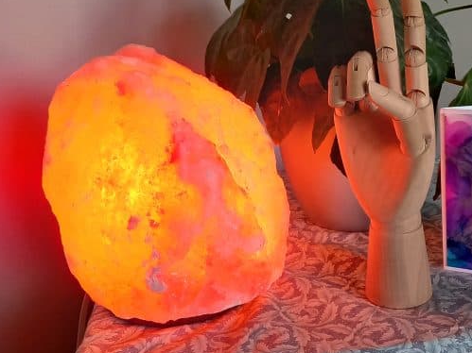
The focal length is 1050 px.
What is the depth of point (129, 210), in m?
0.84
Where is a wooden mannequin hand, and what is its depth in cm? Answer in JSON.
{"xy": [391, 147], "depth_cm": 87.2}
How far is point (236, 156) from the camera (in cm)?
88.9
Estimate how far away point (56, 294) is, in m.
1.15
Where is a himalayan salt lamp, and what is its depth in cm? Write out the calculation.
Position in the image: (162, 189)
Endpoints: (90, 62), (230, 306)
Apparent size = √((230 - 90)² + (306 - 62)²) = 281 px
Real size ≈ 23.0 cm
Distance from the camera = focal length · real size / apparent size = 1050 · 23.0 / 281 = 85.9 cm
